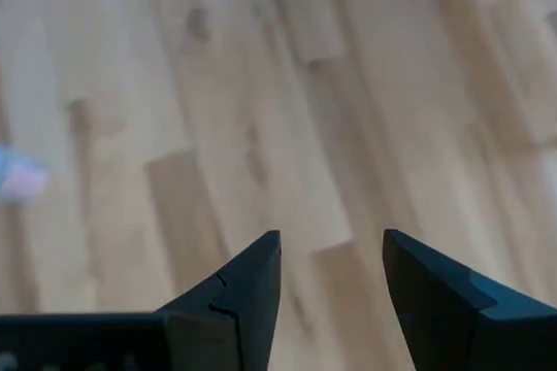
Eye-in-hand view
If the small bottle at column 6, row 174 had to be moved to sit on the centre marker, should it go left or right? Answer: Right
If the robot shifts sideways to the camera's left, does it go toward or away from the small bottle at column 6, row 174? Answer: Toward
